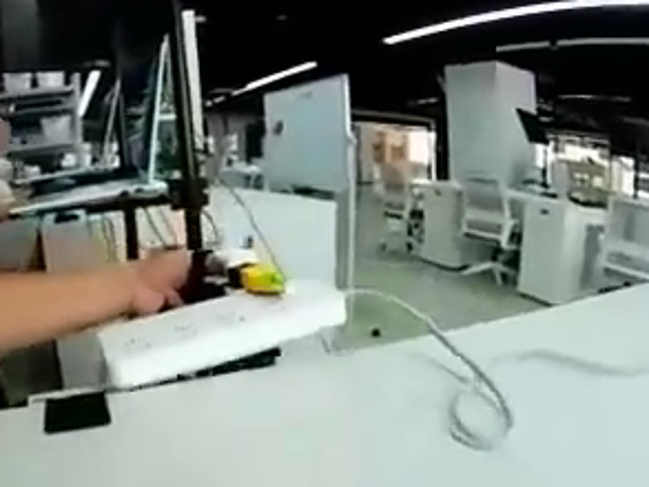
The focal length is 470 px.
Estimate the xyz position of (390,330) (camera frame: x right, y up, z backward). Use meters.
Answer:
(0.386, -0.475, -2.608)

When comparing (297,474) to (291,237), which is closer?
(297,474)

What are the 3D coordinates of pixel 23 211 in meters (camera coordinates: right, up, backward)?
(-0.472, 0.069, -0.637)

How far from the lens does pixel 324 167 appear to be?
2.399m

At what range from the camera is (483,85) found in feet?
18.721

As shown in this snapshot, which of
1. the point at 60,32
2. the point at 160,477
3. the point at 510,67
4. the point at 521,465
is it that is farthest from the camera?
the point at 510,67

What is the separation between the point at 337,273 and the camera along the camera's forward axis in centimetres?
237.5

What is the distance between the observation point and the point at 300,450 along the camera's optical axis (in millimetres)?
276

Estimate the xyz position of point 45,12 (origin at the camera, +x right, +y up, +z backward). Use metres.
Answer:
(-0.592, 0.589, -0.870)

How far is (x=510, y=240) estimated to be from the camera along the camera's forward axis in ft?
11.753

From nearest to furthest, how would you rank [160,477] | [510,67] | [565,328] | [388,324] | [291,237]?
[160,477], [565,328], [291,237], [388,324], [510,67]

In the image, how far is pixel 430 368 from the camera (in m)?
0.408

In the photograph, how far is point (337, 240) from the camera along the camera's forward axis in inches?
93.23

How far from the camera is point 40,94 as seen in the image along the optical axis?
3.712 m

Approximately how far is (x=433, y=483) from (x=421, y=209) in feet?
14.210

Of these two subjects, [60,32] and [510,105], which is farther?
[510,105]

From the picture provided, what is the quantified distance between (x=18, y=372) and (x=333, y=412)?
212.3cm

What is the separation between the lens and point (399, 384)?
0.376m

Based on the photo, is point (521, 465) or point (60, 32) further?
point (60, 32)

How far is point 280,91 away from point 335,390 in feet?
8.488

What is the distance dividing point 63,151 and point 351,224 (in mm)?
3216

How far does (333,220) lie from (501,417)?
1715 mm

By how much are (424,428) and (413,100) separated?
6085mm
